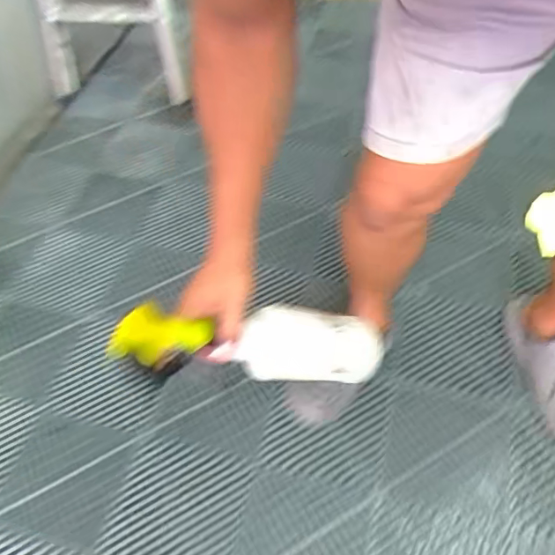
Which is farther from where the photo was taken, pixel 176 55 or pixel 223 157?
pixel 176 55

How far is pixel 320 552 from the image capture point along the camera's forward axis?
0.755 m

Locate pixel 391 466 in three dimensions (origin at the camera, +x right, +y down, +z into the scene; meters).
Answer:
(0.178, 0.294, 0.822)

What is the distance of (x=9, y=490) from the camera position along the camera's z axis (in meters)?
0.825

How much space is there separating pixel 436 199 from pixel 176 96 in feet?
2.898

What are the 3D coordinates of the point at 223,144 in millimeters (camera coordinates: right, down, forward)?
(-52, -128, 507)

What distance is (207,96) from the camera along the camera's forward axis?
0.484 metres

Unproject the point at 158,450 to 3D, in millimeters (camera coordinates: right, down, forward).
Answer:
(-193, 279, 852)

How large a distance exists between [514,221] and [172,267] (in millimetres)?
718

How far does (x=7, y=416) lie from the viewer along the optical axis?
89.4cm

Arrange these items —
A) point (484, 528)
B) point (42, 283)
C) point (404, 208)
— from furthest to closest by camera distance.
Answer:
point (42, 283), point (484, 528), point (404, 208)

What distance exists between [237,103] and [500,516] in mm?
693

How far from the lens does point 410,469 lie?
82.0 cm

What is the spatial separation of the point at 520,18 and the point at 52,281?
952 millimetres

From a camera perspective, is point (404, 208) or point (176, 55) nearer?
point (404, 208)

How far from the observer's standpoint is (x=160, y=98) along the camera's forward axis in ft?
4.455

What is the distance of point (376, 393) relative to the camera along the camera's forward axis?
2.934 ft

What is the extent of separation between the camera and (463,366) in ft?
3.012

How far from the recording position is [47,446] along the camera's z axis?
86.1cm

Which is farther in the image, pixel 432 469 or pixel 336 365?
pixel 432 469

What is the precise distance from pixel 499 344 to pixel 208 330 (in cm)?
61.1

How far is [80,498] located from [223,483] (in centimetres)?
21.9

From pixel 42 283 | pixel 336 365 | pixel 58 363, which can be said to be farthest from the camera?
pixel 42 283
